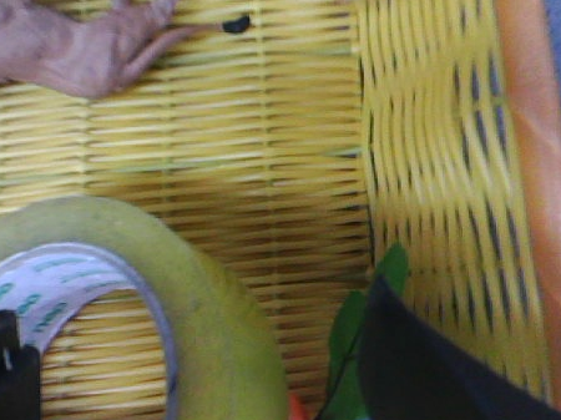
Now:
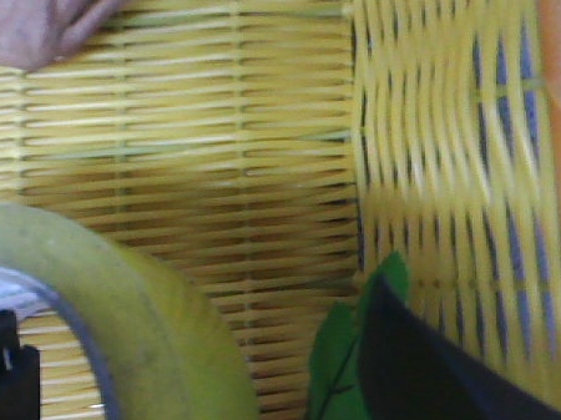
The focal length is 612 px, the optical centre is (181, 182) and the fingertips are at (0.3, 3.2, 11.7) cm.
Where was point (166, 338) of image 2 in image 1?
[209, 290]
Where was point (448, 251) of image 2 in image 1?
[442, 243]
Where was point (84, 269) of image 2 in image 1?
[145, 242]
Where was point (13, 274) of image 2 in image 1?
[89, 249]
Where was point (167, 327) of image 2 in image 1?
[210, 283]
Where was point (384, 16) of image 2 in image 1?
[385, 53]
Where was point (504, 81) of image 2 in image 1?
[478, 99]
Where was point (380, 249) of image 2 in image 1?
[388, 246]
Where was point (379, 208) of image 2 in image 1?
[386, 212]
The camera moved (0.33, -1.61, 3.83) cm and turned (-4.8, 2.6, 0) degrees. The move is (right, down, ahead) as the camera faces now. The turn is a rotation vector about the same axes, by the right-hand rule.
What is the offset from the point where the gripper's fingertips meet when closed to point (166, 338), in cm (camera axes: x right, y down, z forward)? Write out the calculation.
Match in image 1: (209, 290)
Lens distortion: small
Without the rotation = (209, 290) rotated by (4.8, -2.6, 0) degrees = (181, 238)
Disparity in y = 238 − 338 = -100 px
Pixels from centre = 238 − 182 = 56 px
Depth = (focal length × move down − pixels from centre × move ahead) / disparity = (612 × (-1.61) − 56 × 3.83) / (-100) = (-985.32 − 214.48) / (-100) = -1199.8 / (-100) = 12.0 cm
Right of the camera = (x − centre x) × depth / focal length = (166 − 181) × 12.0 / 612 = -0.3 cm
Down from the camera = (y − centre y) × depth / focal length = (338 − 182) × 12.0 / 612 = 3.1 cm
From the fingertips = (right, down, depth) − fingertips = (-0.3, 3.1, 12.0) − (0.3, 3.2, 11.7) = (-0.6, -0.1, 0.3) cm
If I closed now, would that point be between the fingertips? yes
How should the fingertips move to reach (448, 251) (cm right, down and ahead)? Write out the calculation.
Match in image 1: (442, 243)
Lens distortion: small
Without the rotation = (442, 243) rotated by (4.8, -2.6, 0) degrees = (409, 191)
Disparity in y = 191 − 251 = -60 px
Pixels from centre = 191 − 182 = 9 px
Depth = (focal length × move down − pixels from centre × move ahead) / disparity = (612 × (-1.61) − 9 × 3.83) / (-60) = (-985.32 − 34.47) / (-60) = -1019.79 / (-60) = 17.0 cm
Right of the camera = (x − centre x) × depth / focal length = (448 − 181) × 17.0 / 612 = 7.4 cm
Down from the camera = (y − centre y) × depth / focal length = (251 − 182) × 17.0 / 612 = 1.9 cm
From the fingertips = (right, down, depth) − fingertips = (7.4, 1.9, 17.0) − (0.3, 3.2, 11.7) = (7.1, -1.3, 5.3) cm
If I closed now, would that point be between the fingertips? no
